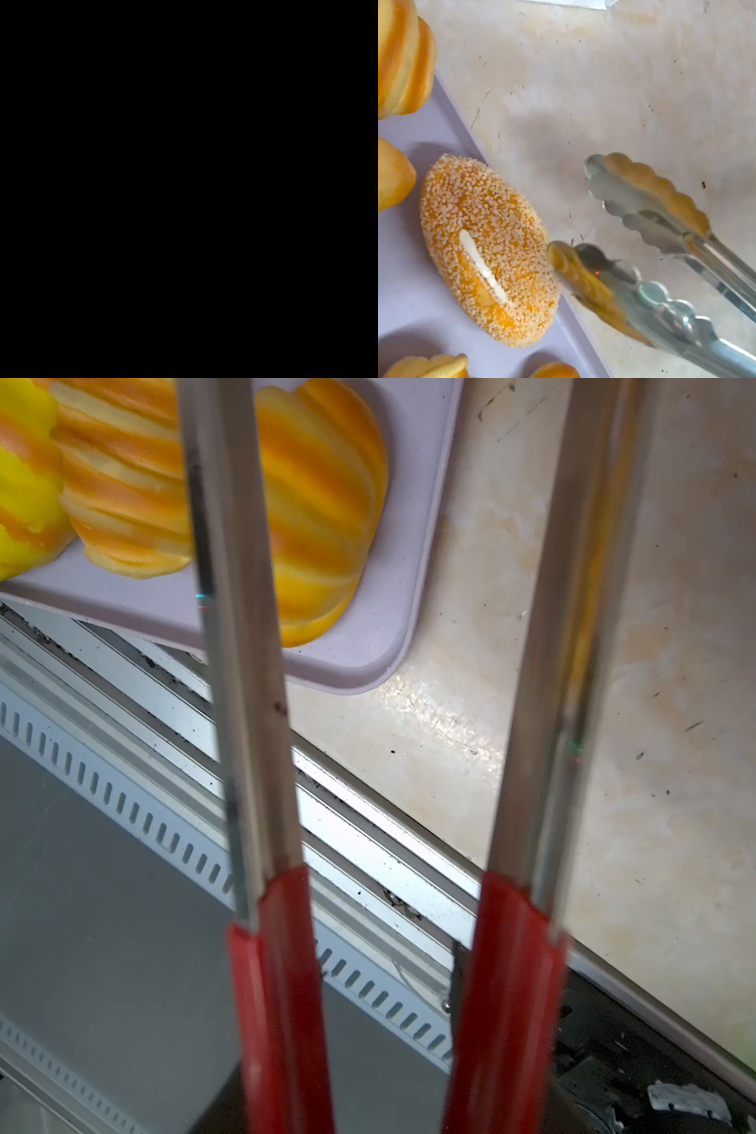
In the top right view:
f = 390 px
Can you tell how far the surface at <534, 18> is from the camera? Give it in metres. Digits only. 0.315
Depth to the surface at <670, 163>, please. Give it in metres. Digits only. 0.400
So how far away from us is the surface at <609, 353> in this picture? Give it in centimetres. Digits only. 29.9
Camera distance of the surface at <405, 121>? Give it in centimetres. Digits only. 22.4
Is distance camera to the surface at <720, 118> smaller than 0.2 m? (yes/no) no
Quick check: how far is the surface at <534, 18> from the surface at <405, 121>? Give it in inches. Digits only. 5.6
